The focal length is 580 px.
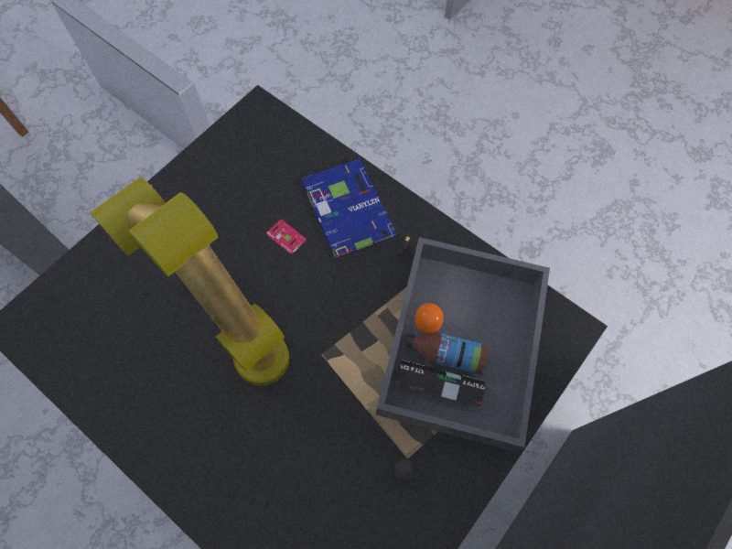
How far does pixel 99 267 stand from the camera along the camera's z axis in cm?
135.7

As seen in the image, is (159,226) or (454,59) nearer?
(159,226)

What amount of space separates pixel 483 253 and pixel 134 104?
69.75 inches

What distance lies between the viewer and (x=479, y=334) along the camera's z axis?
1303 mm

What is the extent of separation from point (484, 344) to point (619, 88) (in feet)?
6.142

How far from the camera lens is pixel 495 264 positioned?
131.7 cm

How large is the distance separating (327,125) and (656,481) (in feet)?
6.126

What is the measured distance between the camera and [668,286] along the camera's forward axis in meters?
2.195

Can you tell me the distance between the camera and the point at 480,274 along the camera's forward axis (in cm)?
136.1

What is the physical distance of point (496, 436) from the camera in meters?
1.144

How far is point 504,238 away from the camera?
89.23 inches

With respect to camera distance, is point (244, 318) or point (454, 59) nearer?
point (244, 318)

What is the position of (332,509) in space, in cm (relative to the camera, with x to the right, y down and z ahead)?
(-6.7, 47.0, 115.7)

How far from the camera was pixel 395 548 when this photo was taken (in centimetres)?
113.0

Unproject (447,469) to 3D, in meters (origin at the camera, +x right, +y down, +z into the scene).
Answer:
(0.169, 0.403, 1.190)

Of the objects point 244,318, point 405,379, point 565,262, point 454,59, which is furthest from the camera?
point 454,59

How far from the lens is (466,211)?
7.582 feet

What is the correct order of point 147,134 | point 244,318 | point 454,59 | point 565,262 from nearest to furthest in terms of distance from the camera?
point 244,318 < point 565,262 < point 147,134 < point 454,59

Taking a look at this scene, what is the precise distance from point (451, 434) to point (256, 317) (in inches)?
18.77

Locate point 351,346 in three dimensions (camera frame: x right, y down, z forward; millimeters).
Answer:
(-32, 160, 1290)

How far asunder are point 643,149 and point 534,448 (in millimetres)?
1364

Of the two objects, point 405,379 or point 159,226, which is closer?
point 159,226

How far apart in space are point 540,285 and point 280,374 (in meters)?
0.606
